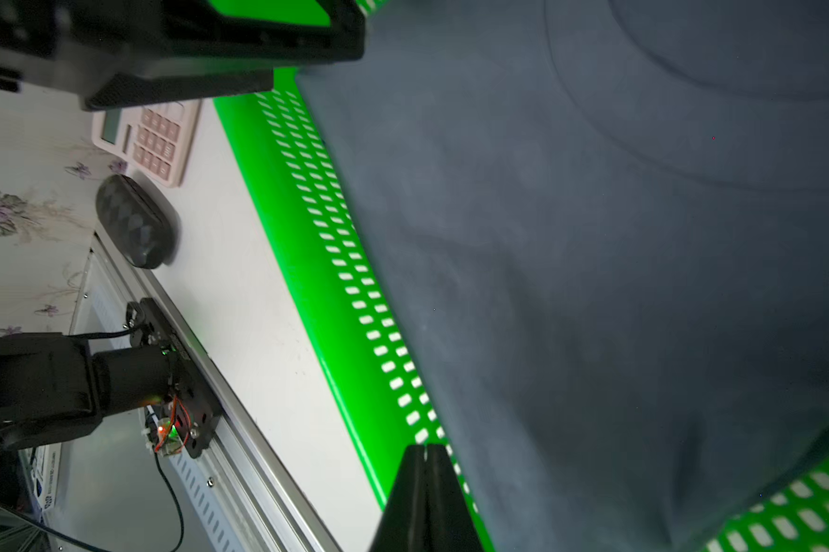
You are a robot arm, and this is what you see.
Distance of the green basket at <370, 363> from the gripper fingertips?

Around 5.8 cm, I'd say.

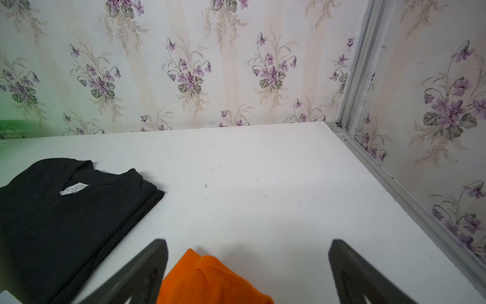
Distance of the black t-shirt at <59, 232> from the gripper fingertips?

Around 27.6 cm, I'd say.

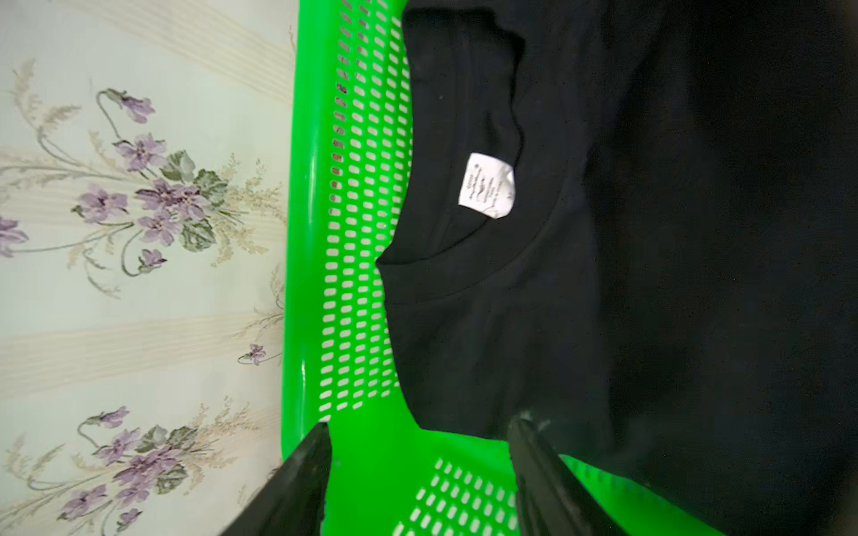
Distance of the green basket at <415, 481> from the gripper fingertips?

Around 12.0 cm, I'd say.

